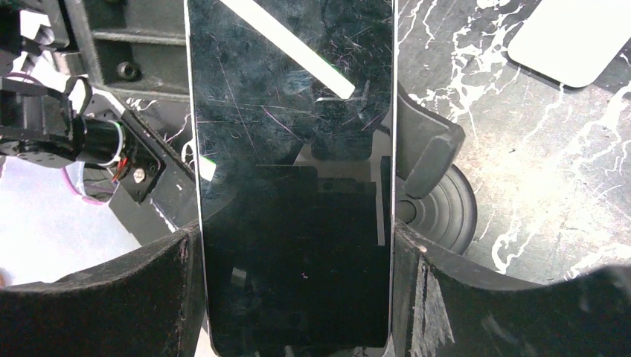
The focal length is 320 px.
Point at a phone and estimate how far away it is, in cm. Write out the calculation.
Location: (292, 62)
Opposite edges: (198, 178), (393, 176)
Span in pixels = sqrt((393 - 198)^2 + (178 - 176)^2) = 195 px
Real span ≈ 6.7 cm
Distance from the camera = focal length * real span / span in pixels = 320 * 6.7 / 195 = 11.0 cm
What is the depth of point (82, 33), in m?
0.126
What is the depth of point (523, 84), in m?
0.263
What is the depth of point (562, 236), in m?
0.244
